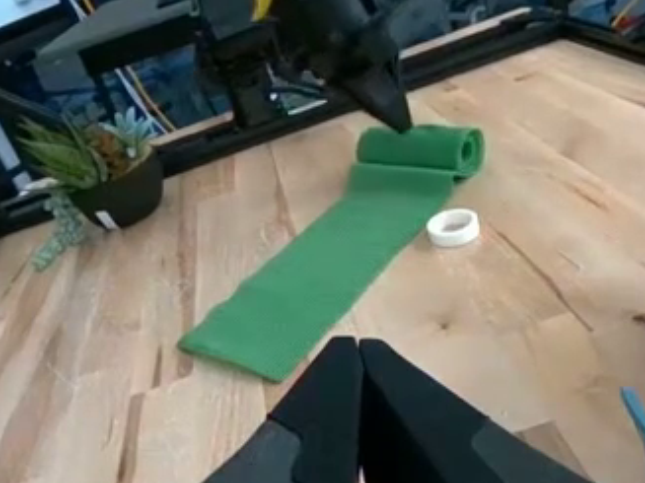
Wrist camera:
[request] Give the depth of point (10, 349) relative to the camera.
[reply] Point (10, 349) sits about 19.5 in away.
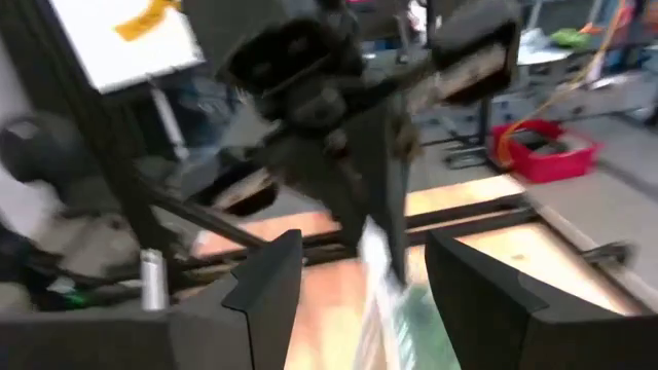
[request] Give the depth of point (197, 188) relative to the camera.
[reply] Point (197, 188) sits about 6.3 in away.
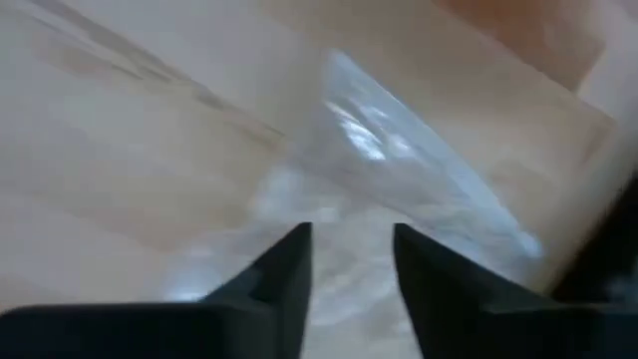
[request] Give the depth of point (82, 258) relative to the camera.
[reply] Point (82, 258) sits about 6.6 in away.
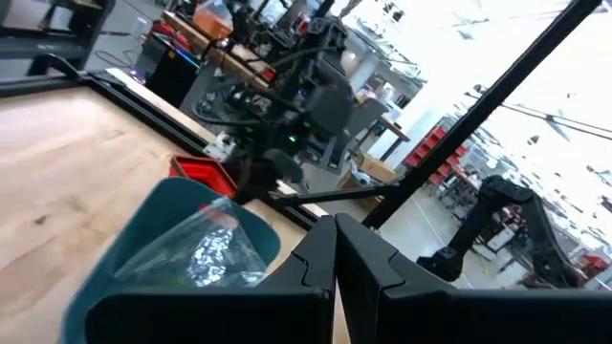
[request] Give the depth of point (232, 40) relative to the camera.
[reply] Point (232, 40) sits about 88.6 in away.
